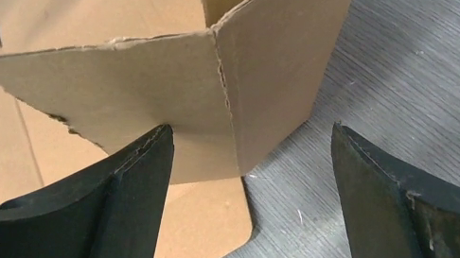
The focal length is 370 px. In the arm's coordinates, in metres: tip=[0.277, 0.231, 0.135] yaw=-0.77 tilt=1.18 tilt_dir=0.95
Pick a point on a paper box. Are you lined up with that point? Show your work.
Paper box: at (195, 23)
Where the gripper would land, going straight down: (308, 156)
Error right in the picture ≈ -0.089 m
Error up in the picture ≈ 0.112 m
Picture right, in the arm's axes = (cos(yaw), sin(yaw)) = (cos(-0.77), sin(-0.77)) = (0.718, -0.696)
Picture up, in the arm's axes = (-sin(yaw), cos(yaw)) = (0.696, 0.718)
Move = error right * picture right + error up * picture up = -0.089 * (0.718, -0.696) + 0.112 * (0.696, 0.718) = (0.014, 0.142) m
Target = tip + move = (0.277, 0.231) + (0.014, 0.142) = (0.291, 0.373) m
Length of the move = sqrt(0.014^2 + 0.142^2) = 0.143 m
Lined up (within 0.02 m)? 0.143 >= 0.02, so no
